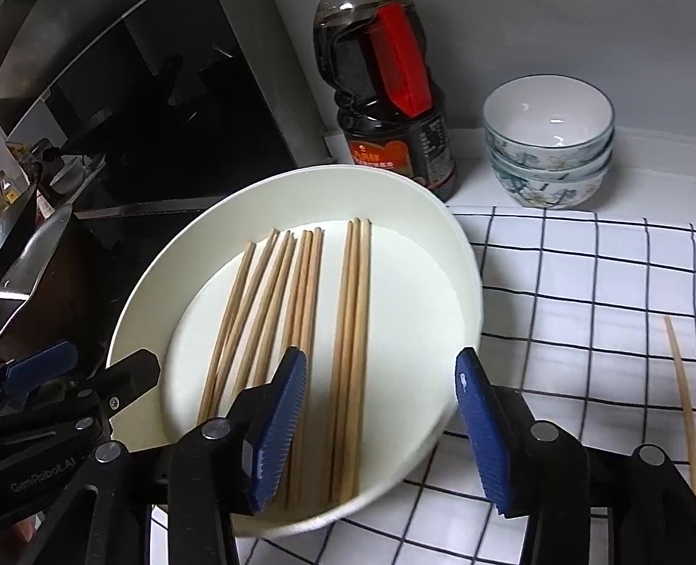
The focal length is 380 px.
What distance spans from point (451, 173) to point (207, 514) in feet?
1.150

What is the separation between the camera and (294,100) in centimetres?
38.5

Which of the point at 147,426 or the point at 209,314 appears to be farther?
the point at 209,314

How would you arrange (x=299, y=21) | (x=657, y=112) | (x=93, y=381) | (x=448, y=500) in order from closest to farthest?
1. (x=93, y=381)
2. (x=448, y=500)
3. (x=657, y=112)
4. (x=299, y=21)

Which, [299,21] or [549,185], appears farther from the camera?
[299,21]

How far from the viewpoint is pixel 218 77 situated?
1.083ft

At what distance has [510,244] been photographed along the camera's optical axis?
0.287 m

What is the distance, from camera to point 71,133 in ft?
1.657

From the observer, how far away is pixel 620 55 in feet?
0.763

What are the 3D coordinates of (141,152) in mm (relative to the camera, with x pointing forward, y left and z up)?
(483, 316, 191)

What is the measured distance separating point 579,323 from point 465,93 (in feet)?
0.842

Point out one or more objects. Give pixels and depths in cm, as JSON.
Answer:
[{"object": "white counter", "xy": [653, 180], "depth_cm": 28.8}, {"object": "dark sauce bottle", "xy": [388, 101], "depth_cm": 28.6}, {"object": "checked cloth", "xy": [592, 320], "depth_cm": 23.4}]

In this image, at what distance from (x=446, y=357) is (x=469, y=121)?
0.867 feet

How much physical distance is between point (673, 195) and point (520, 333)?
0.796ft

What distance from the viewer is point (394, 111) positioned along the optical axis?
287 millimetres

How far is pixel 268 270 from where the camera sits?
340 millimetres

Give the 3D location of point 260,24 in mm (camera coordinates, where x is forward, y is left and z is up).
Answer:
(309, 95, 260)

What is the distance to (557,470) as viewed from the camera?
0.197 ft
